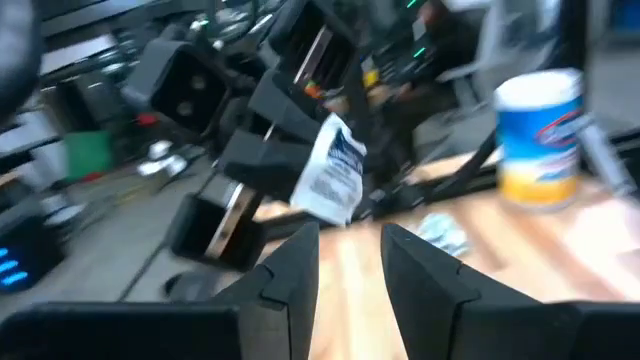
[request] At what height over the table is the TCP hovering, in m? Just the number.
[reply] 0.303
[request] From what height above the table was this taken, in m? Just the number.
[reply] 0.367
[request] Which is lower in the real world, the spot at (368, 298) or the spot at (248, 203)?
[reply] spot at (368, 298)
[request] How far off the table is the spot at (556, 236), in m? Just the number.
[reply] 0.000
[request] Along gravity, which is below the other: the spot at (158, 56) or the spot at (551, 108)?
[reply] spot at (551, 108)
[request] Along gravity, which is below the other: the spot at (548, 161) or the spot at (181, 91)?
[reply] spot at (548, 161)
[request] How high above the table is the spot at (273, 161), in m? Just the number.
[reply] 0.315
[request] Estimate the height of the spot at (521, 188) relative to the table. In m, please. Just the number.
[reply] 0.045
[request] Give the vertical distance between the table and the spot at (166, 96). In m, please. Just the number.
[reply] 0.360
